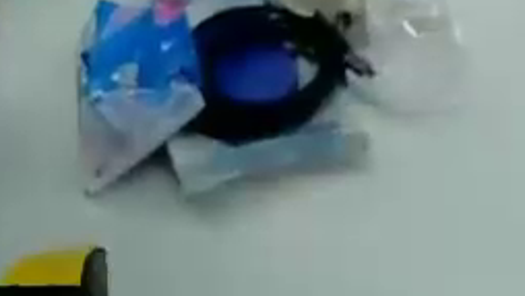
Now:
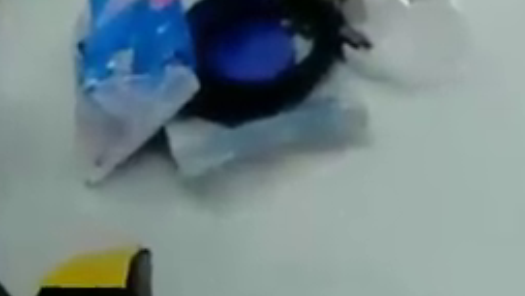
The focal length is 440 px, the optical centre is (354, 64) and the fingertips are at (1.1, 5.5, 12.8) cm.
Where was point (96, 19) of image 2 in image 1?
[100, 31]
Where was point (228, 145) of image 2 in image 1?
[231, 164]
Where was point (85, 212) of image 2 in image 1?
[83, 221]
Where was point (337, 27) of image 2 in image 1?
[342, 54]
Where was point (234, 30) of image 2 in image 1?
[238, 49]
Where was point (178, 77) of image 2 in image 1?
[183, 94]
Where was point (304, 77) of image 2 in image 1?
[307, 101]
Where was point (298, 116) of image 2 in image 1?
[300, 139]
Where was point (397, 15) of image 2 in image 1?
[402, 44]
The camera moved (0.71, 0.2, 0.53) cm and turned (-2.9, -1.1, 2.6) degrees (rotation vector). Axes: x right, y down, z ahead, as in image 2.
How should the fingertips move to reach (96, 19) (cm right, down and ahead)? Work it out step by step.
Match in image 1: (100, 31)
Lens distortion: too large to triangulate
Depth by eye ≈ 27.6 cm
Right of the camera ≈ -18.6 cm
Down from the camera ≈ -3.2 cm
Offset = (right, down, depth) − fingertips = (-18.6, -3.2, 27.6) − (1.1, 5.5, 12.8) = (-19.7, -8.7, 14.8) cm
If I closed now, would that point be between the fingertips? no
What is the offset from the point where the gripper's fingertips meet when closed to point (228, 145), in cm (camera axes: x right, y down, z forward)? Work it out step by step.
Match in image 1: (231, 164)
Lens distortion: small
Without the rotation = (231, 164) rotated by (2.9, 1.1, -2.6) degrees = (245, 146)
Parallax in x = 245 − 228 = 17 px
Pixels from centre = 245 − 354 = -109 px
Depth = (focal length × move right − pixels from centre × move ahead) / parallax = (440 × 0.71 − (-109) × 0.53) / 17 = (312.4 − (-57.77)) / 17 = 370.17 / 17 = 21.8 cm
Right of the camera ≈ -6.5 cm
Down from the camera ≈ 4.2 cm
Offset = (right, down, depth) − fingertips = (-6.5, 4.2, 21.8) − (1.1, 5.5, 12.8) = (-7.6, -1.3, 9.0) cm
If I closed now, would that point be between the fingertips? no
